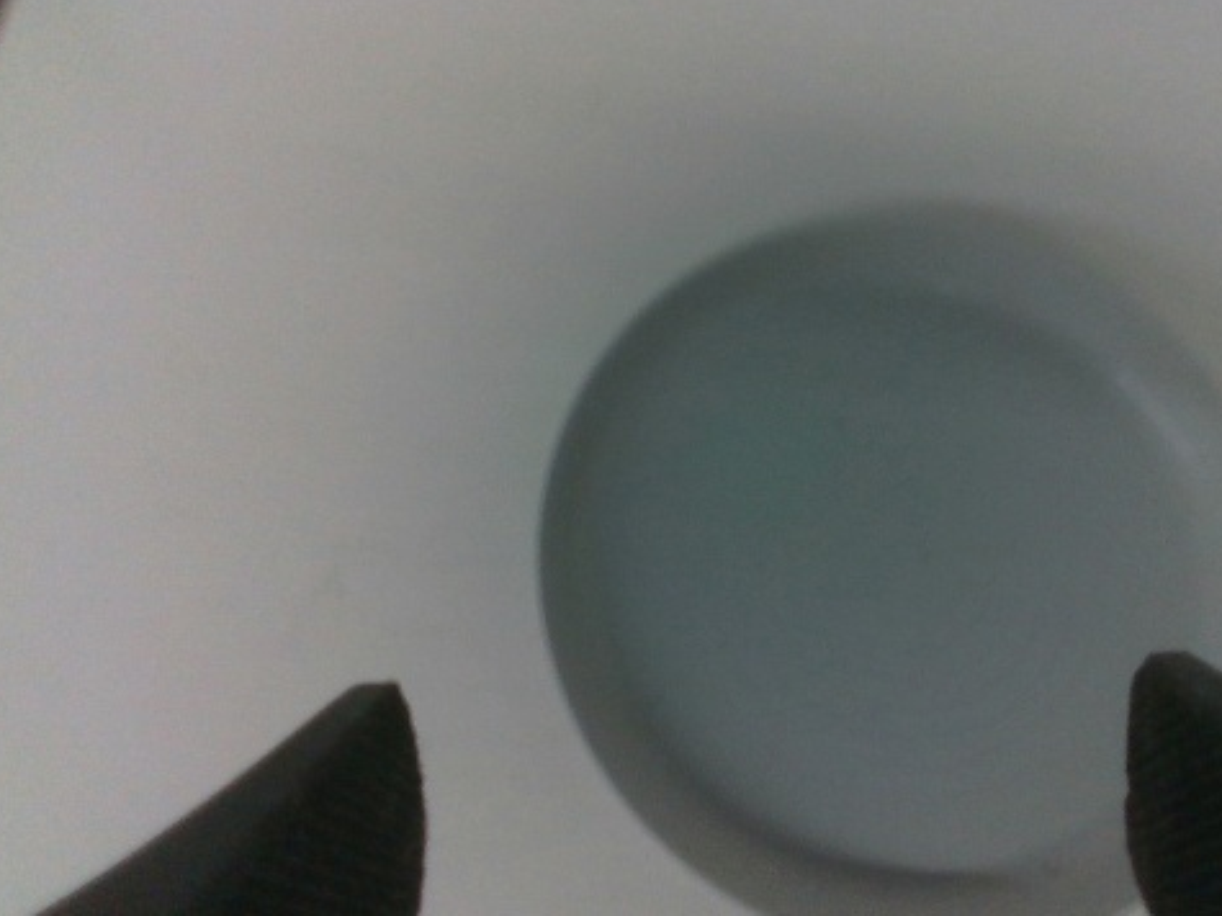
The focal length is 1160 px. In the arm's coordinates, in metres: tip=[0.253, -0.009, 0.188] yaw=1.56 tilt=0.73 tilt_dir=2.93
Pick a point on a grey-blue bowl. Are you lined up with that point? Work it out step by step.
Grey-blue bowl: pixel (888, 546)
Where the gripper would land if lowered vertically: (652, 823)
Offset right in the image ≈ 0.060 m
Offset up in the image ≈ 0.066 m
Image right, in the arm's axes = (cos(yaw), sin(yaw)) = (cos(1.56), sin(1.56)) = (0.011, 1.000)
Image up, in the arm's axes = (-sin(yaw), cos(yaw)) = (-1.000, 0.011)
Move = offset right × image right + offset up × image up = 0.060 × (0.011, 1.000) + 0.066 × (-1.000, 0.011) = (-0.065, 0.061) m
New position = tip + move = (0.253, -0.009) + (-0.065, 0.061) = (0.188, 0.052) m
Distance to move = √((-0.065)² + 0.061²) = 0.089 m
Lined up (within 0.02 m)? 0.089 ≥ 0.02, so no
